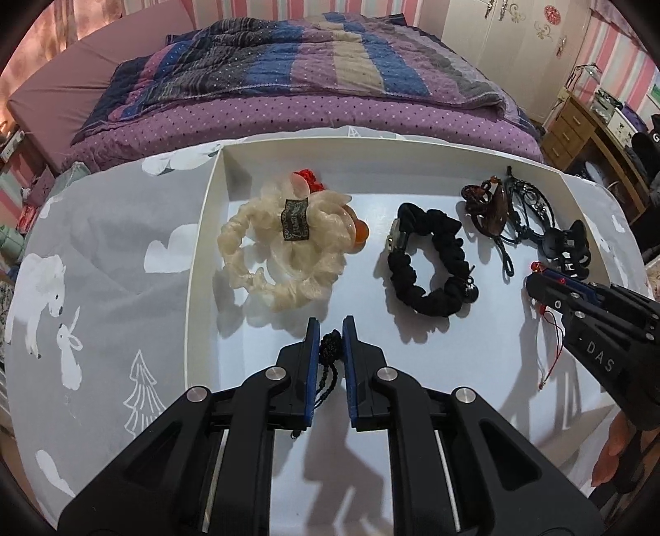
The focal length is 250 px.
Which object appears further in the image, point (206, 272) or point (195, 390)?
point (206, 272)

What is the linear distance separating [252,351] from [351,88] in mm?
866

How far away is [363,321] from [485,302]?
0.284 feet

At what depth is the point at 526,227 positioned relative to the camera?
0.17 metres

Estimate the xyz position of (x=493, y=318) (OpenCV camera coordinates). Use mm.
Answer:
(110, 37, 142)

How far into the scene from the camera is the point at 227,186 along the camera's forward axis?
16.3cm

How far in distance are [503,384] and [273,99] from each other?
0.90 meters

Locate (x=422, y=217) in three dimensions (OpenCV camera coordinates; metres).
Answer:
(0.058, -0.028, 0.150)

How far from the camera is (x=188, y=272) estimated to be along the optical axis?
0.470 ft

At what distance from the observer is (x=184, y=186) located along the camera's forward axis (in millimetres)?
173

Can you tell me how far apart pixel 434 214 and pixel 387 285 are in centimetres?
5.5

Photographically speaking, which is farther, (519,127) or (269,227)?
(519,127)

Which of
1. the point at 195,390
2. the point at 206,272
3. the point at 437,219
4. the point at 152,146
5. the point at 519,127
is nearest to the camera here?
the point at 195,390

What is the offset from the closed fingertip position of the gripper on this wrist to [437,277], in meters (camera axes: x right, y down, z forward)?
(0.069, -0.025, 0.022)

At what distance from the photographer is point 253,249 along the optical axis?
0.497 feet

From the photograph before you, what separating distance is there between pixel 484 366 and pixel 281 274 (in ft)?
0.45

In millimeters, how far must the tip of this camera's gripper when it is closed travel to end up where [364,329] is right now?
20

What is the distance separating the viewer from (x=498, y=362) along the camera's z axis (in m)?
0.13

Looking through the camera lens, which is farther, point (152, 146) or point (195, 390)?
point (152, 146)

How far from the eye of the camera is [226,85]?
692 millimetres

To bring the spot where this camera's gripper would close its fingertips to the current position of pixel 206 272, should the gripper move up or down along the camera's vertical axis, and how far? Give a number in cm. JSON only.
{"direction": "up", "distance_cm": 3.0}

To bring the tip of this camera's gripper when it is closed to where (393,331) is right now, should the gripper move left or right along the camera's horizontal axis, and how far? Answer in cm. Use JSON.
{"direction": "right", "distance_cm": 3.6}

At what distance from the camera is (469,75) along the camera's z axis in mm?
845

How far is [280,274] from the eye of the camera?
5.64 inches

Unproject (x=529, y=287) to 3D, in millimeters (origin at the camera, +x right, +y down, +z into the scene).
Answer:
(144, 18, 143)

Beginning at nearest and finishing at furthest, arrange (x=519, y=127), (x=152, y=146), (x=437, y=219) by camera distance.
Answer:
(x=437, y=219)
(x=152, y=146)
(x=519, y=127)

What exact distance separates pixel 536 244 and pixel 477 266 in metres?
0.09
